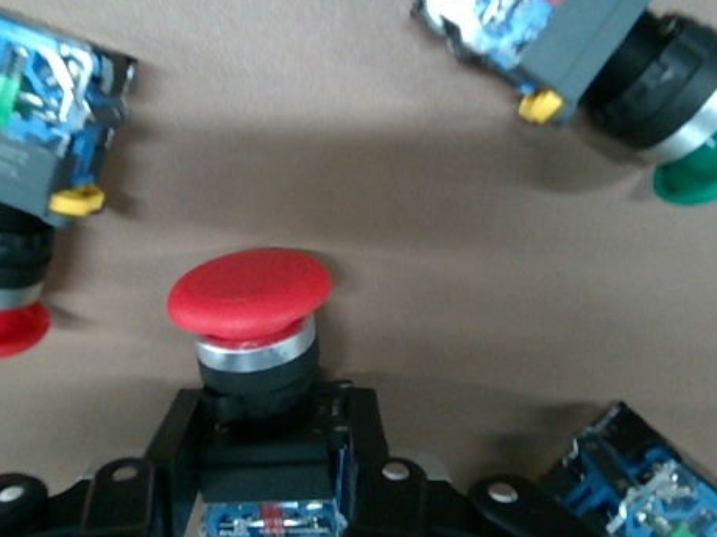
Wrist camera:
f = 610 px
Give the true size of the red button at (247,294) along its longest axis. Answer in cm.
~3.9 centimeters

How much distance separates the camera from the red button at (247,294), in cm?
~13.9 centimeters

